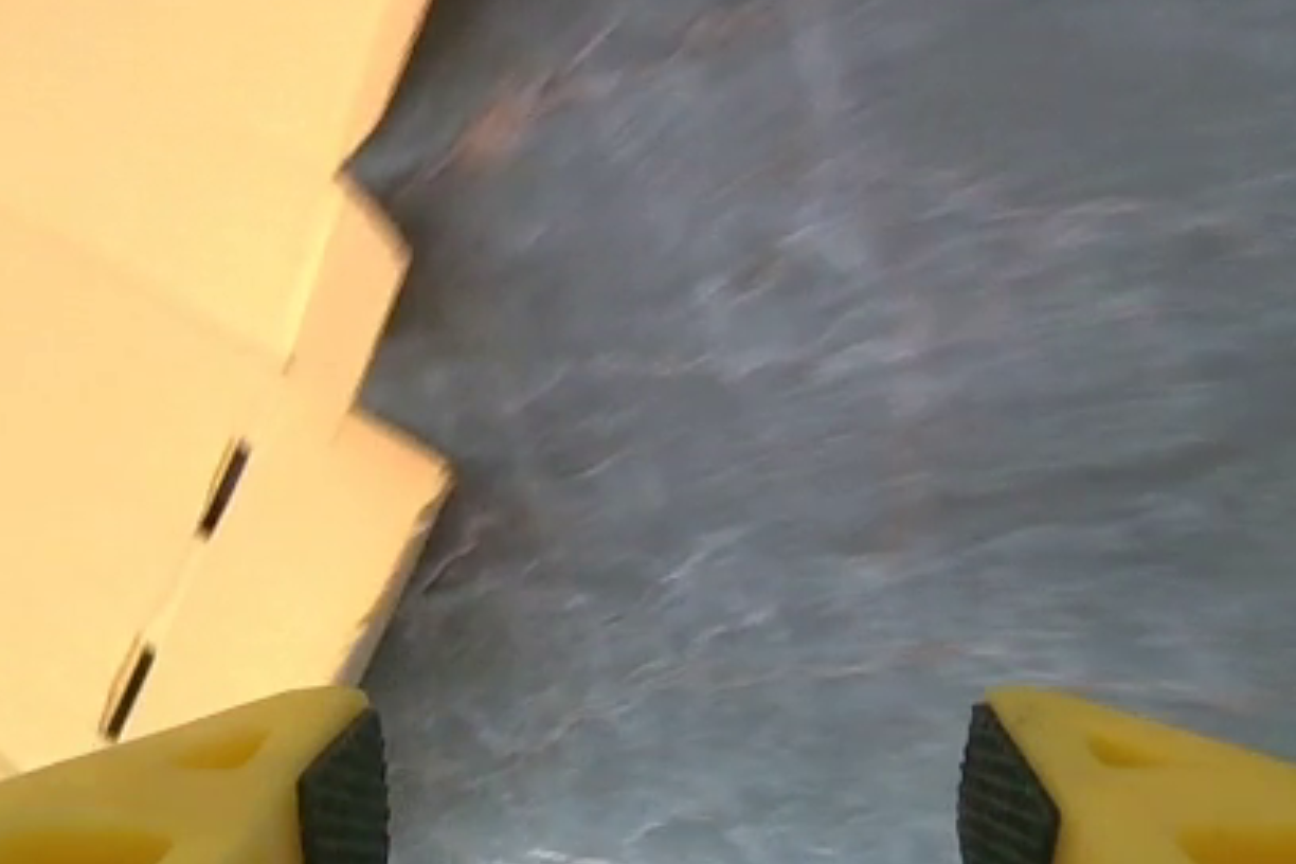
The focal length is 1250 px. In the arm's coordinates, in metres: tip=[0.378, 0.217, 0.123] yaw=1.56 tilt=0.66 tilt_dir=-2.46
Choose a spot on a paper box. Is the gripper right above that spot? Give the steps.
Paper box: pixel (52, 157)
Going straight down, the gripper lands at: (981, 527)
Gap right in the picture: about -0.204 m
Gap up in the picture: about 0.069 m
Picture right, in the arm's axes = (cos(yaw), sin(yaw)) = (cos(1.56), sin(1.56)) = (0.011, 1.000)
Picture up, in the arm's axes = (-sin(yaw), cos(yaw)) = (-1.000, 0.011)
Move = gap right * picture right + gap up * picture up = -0.204 * (0.011, 1.000) + 0.069 * (-1.000, 0.011) = (-0.071, -0.203) m
Target = tip + move = (0.378, 0.217) + (-0.071, -0.203) = (0.307, 0.014) m
Length of the move = sqrt((-0.071)^2 + (-0.203)^2) = 0.215 m
Lined up (within 0.02 m)? 0.215 >= 0.02, so no
